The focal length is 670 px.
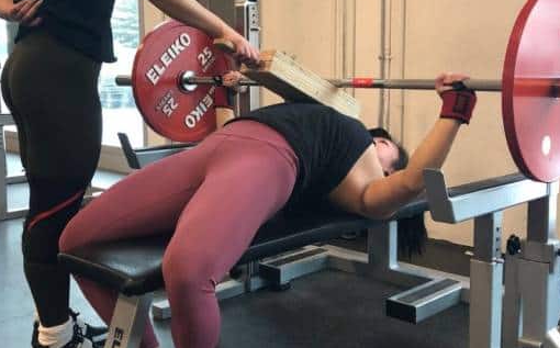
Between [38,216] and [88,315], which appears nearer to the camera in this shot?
[38,216]

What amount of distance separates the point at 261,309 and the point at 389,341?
496 millimetres

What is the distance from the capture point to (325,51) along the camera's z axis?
3.45 m

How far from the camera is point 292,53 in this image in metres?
3.64

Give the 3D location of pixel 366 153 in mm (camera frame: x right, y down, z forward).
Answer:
(225, -55, 1733)

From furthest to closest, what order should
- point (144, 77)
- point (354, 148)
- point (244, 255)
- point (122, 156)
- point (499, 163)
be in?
point (122, 156)
point (499, 163)
point (144, 77)
point (354, 148)
point (244, 255)

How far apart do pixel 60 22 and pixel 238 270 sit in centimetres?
123

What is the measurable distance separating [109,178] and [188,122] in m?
2.67

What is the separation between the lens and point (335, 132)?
170 cm

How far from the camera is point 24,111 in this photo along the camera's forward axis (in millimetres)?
1743

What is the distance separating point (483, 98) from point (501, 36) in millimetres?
270

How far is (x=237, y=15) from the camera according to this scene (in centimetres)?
240

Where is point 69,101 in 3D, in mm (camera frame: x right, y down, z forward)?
(-540, -187, 1730)

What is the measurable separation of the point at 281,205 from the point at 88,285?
18.8 inches

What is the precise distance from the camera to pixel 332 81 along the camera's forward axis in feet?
7.14

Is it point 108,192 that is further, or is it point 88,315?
point 88,315

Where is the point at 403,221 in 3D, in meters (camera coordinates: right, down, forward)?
(0.40, 0.15, 2.14)

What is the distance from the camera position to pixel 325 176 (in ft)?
5.53

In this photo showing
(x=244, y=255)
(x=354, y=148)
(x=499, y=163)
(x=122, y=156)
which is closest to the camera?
(x=244, y=255)

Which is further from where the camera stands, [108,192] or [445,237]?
[445,237]

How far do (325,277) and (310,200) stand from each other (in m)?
1.01

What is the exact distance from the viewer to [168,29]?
7.66 ft

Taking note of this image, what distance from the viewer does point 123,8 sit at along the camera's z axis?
17.9 feet
